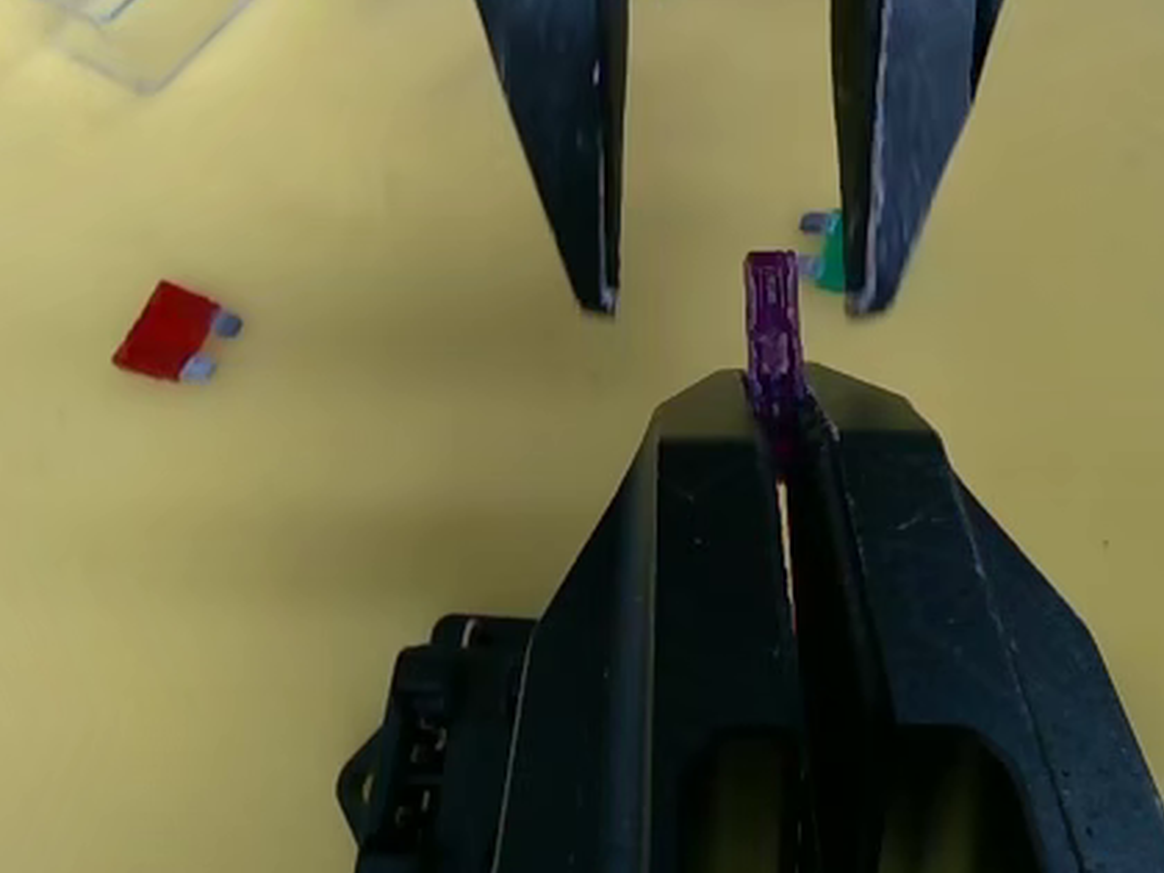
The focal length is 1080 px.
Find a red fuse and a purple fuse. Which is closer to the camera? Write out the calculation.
Red fuse: at (178, 331), depth ≈ 21.0 cm
Purple fuse: at (766, 311), depth ≈ 8.7 cm
Comparison: 8.7 < 21.0
Answer: purple fuse
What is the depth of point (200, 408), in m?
0.203
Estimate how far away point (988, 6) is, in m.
0.090
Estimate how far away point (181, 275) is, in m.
0.220
